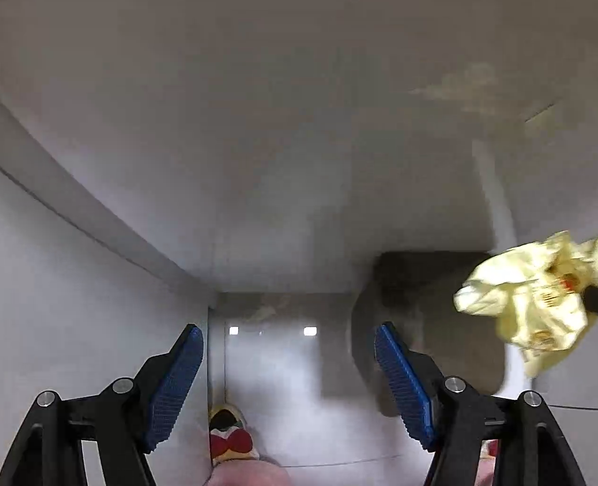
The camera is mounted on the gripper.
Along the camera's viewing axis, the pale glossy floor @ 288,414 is 547 millimeters out.
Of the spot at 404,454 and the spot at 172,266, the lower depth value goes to the spot at 172,266.
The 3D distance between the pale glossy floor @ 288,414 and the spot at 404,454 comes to 298 millimeters.
